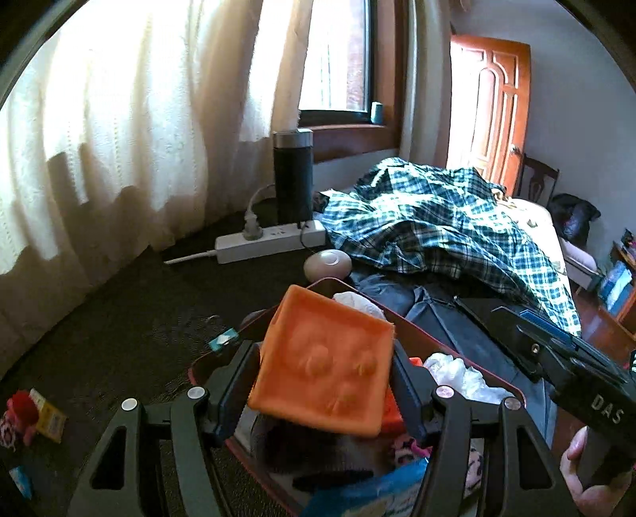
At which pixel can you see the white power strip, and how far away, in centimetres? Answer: 270,241, 38.5 centimetres
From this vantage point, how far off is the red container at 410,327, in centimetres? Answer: 21.0 centimetres.
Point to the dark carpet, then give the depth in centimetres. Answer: 119,318, 26.5 centimetres
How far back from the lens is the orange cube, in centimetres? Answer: 9.1 centimetres.
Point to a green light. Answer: I can't find the green light in this picture.
